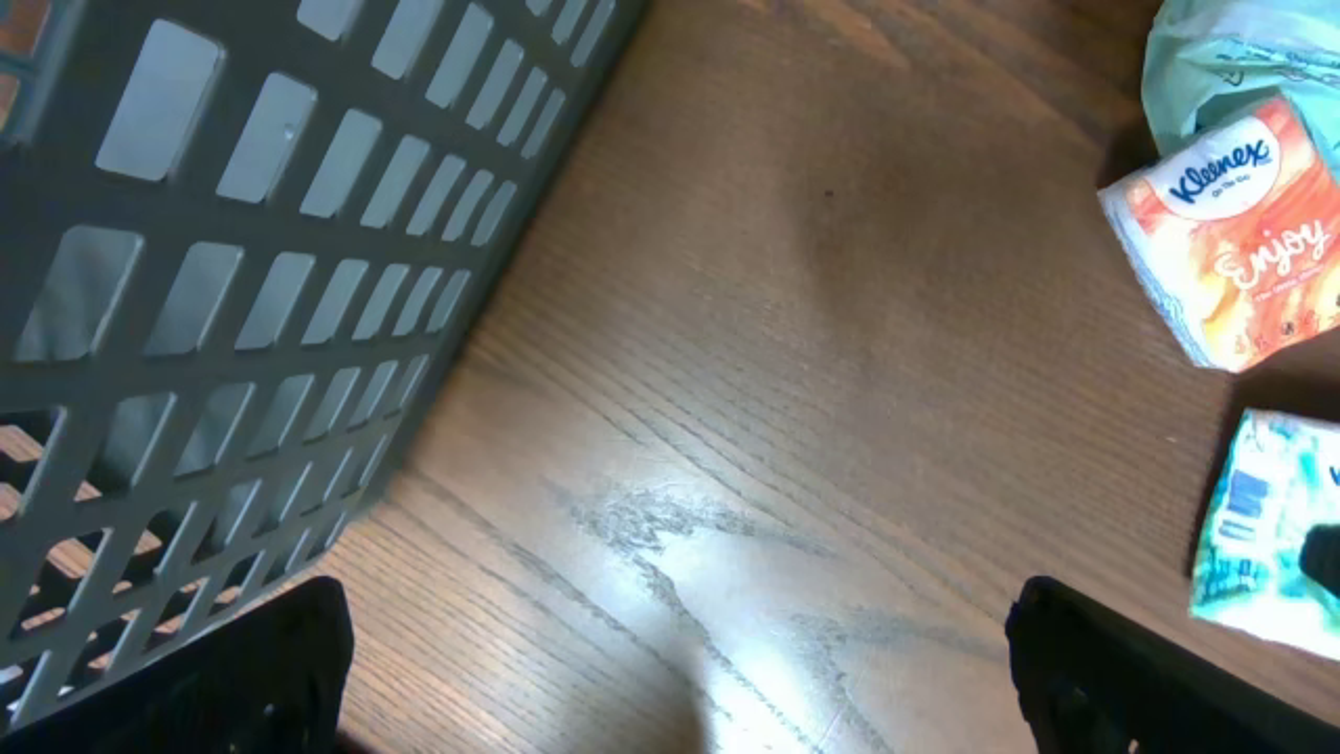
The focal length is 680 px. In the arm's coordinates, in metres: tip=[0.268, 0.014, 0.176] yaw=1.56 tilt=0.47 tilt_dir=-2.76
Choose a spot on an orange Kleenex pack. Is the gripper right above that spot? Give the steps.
Orange Kleenex pack: at (1246, 250)
Spot straight below the gripper: (759, 450)
Gap right in the image: about 0.153 m
Gap up in the image: about 0.072 m
Image right, in the arm's axes = (cos(yaw), sin(yaw)) = (cos(1.56), sin(1.56)) = (0.011, 1.000)
Image up, in the arm's axes = (-sin(yaw), cos(yaw)) = (-1.000, 0.011)
Move = gap right * image right + gap up * image up = 0.153 * (0.011, 1.000) + 0.072 * (-1.000, 0.011) = (-0.070, 0.154) m
New position = tip + move = (0.268, 0.014) + (-0.070, 0.154) = (0.198, 0.168) m
Length of the move = sqrt((-0.070)^2 + 0.154^2) = 0.169 m
Lined up (within 0.02 m)? 0.169 >= 0.02, so no
